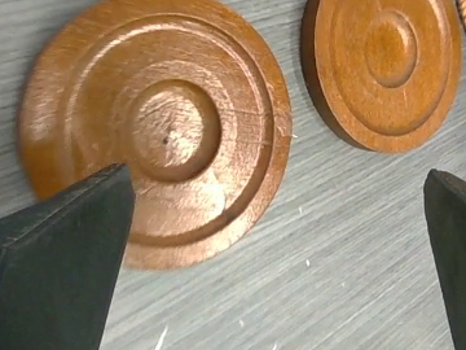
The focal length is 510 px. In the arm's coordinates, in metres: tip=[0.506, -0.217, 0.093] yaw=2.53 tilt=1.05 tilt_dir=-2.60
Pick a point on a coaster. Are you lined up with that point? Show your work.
Coaster: at (159, 83)
Spot straight below the gripper: (185, 164)
Gap right in the image ≈ -0.012 m
Gap up in the image ≈ 0.032 m
Image right, in the arm's axes = (cos(yaw), sin(yaw)) = (cos(2.53), sin(2.53)) = (-0.819, 0.574)
Image up, in the arm's axes = (-sin(yaw), cos(yaw)) = (-0.574, -0.819)
Move = gap right · image right + gap up · image up = -0.012 · (-0.819, 0.574) + 0.032 · (-0.574, -0.819) = (-0.009, -0.033) m
Target = tip + move = (0.506, -0.217) + (-0.009, -0.033) = (0.497, -0.250) m
Length of the move = √((-0.009)² + (-0.033)²) = 0.034 m
Lined up (within 0.02 m)? 0.034 ≥ 0.02, so no
